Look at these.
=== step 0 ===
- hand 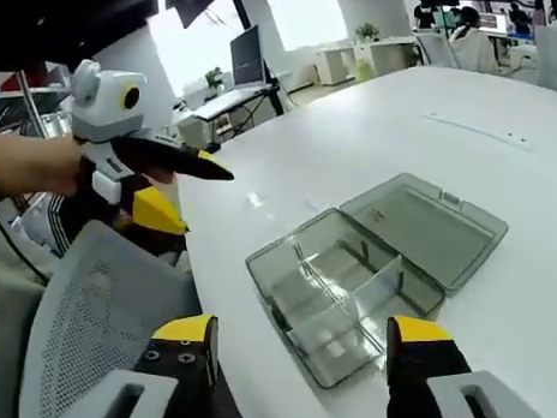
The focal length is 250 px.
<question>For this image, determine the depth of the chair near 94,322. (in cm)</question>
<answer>18.5</answer>
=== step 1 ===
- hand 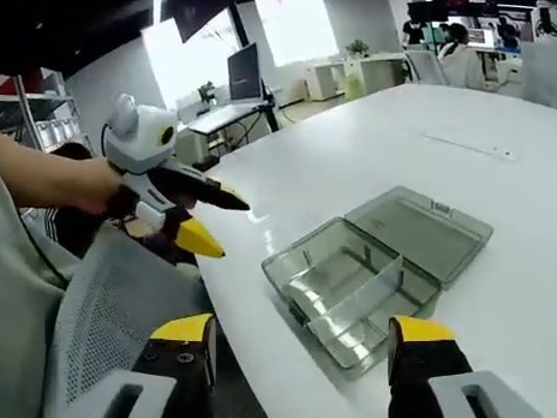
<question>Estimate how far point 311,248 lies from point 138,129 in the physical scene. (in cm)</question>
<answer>24.2</answer>
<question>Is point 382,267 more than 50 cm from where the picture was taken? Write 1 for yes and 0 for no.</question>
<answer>0</answer>
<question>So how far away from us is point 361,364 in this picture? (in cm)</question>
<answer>19.4</answer>
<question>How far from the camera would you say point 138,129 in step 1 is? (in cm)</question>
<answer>22.1</answer>
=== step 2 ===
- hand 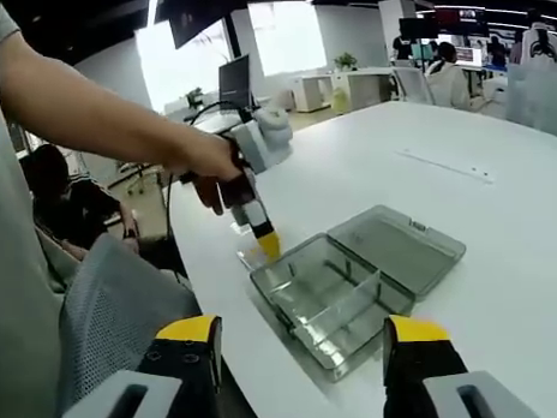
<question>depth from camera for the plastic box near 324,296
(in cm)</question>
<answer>30.5</answer>
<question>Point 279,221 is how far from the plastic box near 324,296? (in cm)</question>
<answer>19.8</answer>
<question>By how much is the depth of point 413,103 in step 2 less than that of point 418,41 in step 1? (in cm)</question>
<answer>198.2</answer>
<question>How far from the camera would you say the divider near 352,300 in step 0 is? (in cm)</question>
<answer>18.7</answer>
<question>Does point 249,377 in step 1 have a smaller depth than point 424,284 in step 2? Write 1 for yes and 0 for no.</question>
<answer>1</answer>
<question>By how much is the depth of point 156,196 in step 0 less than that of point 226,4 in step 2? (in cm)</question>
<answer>45.0</answer>
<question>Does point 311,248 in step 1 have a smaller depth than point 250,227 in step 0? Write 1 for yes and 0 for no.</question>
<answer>1</answer>
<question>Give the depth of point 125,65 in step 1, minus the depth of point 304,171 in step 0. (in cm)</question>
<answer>288.3</answer>
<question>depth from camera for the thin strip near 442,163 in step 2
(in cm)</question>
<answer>50.9</answer>
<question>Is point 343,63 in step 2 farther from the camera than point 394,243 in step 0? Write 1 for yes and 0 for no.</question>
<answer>1</answer>
